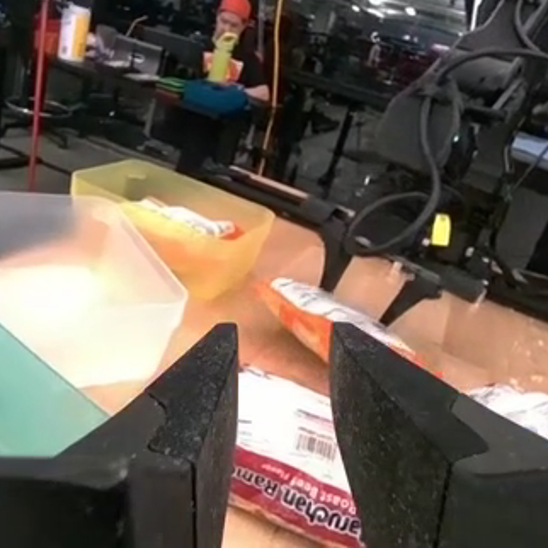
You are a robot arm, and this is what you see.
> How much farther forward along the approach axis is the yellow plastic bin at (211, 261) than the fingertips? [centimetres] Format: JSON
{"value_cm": 38.3}
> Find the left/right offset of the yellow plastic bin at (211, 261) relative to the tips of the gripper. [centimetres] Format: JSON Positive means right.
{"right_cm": -2.8}
